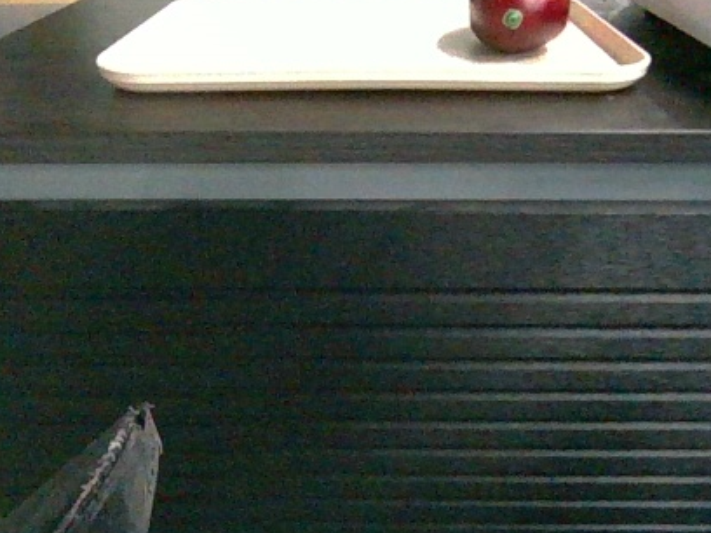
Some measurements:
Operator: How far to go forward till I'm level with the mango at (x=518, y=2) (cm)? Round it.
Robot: 35cm
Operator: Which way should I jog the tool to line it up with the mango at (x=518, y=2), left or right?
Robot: right
